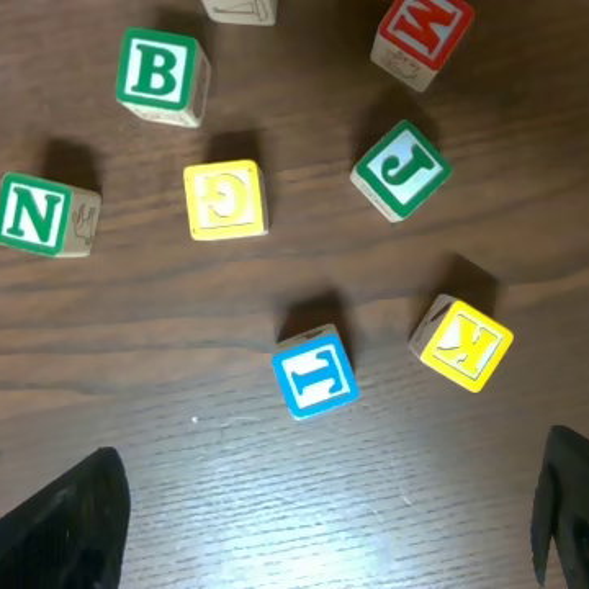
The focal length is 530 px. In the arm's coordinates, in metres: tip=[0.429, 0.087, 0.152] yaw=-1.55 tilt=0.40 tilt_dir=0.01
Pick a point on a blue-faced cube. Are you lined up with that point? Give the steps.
Blue-faced cube: pixel (313, 365)
Going straight down, the gripper lands at: (319, 367)
Gap right in the picture ≈ -0.003 m
Gap up in the picture ≈ 0.001 m
Picture right, in the arm's axes = (cos(yaw), sin(yaw)) = (cos(-1.55), sin(-1.55)) = (0.021, -1.000)
Picture up, in the arm's axes = (-sin(yaw), cos(yaw)) = (1.000, 0.021)
Move = gap right × picture right + gap up × picture up = -0.003 × (0.021, -1.000) + 0.001 × (1.000, 0.021) = (0.001, 0.003) m
Target = tip + move = (0.429, 0.087) + (0.001, 0.003) = (0.430, 0.090) m
Length of the move = √(0.001² + 0.003²) = 0.003 m
Lined up (within 0.02 m)? 0.003 < 0.02, so yes
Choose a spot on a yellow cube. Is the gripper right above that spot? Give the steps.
Yellow cube: pixel (221, 185)
Going straight down, the gripper lands at: (319, 367)
Gap right in the picture ≈ -0.040 m
Gap up in the picture ≈ 0.075 m
Picture right, in the arm's axes = (cos(yaw), sin(yaw)) = (cos(-1.55), sin(-1.55)) = (0.021, -1.000)
Picture up, in the arm's axes = (-sin(yaw), cos(yaw)) = (1.000, 0.021)
Move = gap right × picture right + gap up × picture up = -0.040 × (0.021, -1.000) + 0.075 × (1.000, 0.021) = (0.074, 0.042) m
Target = tip + move = (0.429, 0.087) + (0.074, 0.042) = (0.503, 0.129) m
Length of the move = √(0.074² + 0.042²) = 0.085 m
Lined up (within 0.02 m)? 0.085 ≥ 0.02, so no
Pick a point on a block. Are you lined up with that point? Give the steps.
Block: pixel (164, 64)
Going straight down, the gripper lands at: (319, 367)
Gap right in the picture ≈ -0.063 m
Gap up in the picture ≈ 0.123 m
Picture right, in the arm's axes = (cos(yaw), sin(yaw)) = (cos(-1.55), sin(-1.55)) = (0.021, -1.000)
Picture up, in the arm's axes = (-sin(yaw), cos(yaw)) = (1.000, 0.021)
Move = gap right × picture right + gap up × picture up = -0.063 × (0.021, -1.000) + 0.123 × (1.000, 0.021) = (0.122, 0.066) m
Target = tip + move = (0.429, 0.087) + (0.122, 0.066) = (0.551, 0.153) m
Length of the move = √(0.122² + 0.066²) = 0.139 m
Lined up (within 0.02 m)? 0.139 ≥ 0.02, so no
